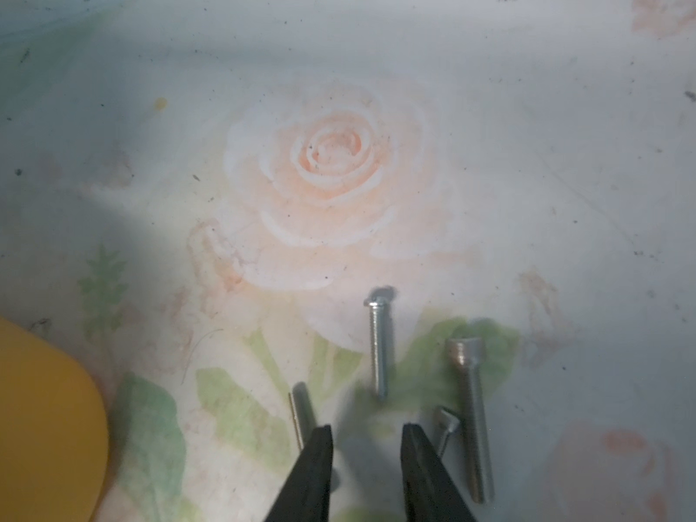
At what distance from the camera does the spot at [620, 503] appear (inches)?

3.5

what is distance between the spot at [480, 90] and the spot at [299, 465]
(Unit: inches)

5.8

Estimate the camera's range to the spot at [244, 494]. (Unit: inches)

4.1

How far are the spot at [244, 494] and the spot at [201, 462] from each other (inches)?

0.8

